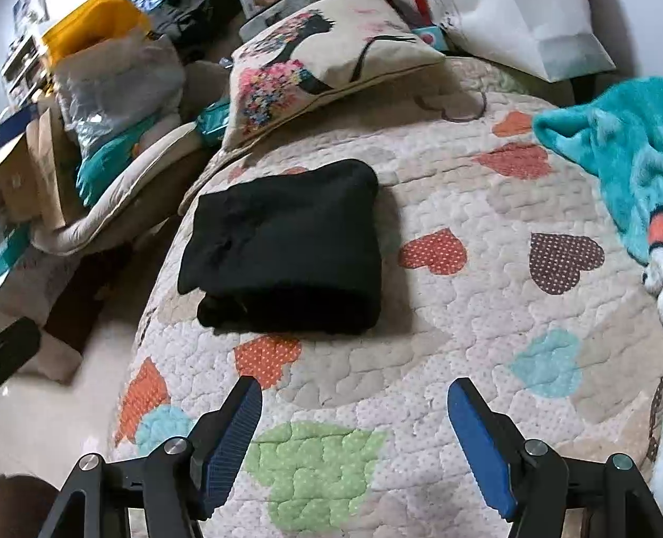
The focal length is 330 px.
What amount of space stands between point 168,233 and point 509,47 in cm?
139.6

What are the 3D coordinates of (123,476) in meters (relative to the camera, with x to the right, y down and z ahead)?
(-0.058, 0.054, 0.061)

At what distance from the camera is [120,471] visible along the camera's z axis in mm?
62

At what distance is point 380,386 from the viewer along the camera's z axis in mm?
211

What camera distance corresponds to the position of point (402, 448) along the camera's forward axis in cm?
17.3

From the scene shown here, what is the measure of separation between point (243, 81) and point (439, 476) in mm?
599

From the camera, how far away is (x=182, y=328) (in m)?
0.310

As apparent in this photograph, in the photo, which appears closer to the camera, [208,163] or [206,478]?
[206,478]

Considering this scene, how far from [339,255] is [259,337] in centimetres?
10.3

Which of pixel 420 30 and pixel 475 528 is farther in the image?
pixel 420 30

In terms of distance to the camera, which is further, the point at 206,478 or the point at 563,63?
the point at 563,63

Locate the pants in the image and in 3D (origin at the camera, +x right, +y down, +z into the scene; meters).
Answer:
(284, 249), at (-0.038, -0.016, 0.262)

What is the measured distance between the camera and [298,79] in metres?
0.443

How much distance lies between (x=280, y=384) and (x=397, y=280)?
13.1cm

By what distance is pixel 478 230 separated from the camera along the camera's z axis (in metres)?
0.285

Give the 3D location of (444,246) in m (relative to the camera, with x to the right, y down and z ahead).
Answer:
(0.104, -0.022, 0.286)

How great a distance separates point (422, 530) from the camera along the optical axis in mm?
130

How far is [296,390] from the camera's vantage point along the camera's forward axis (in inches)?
8.95
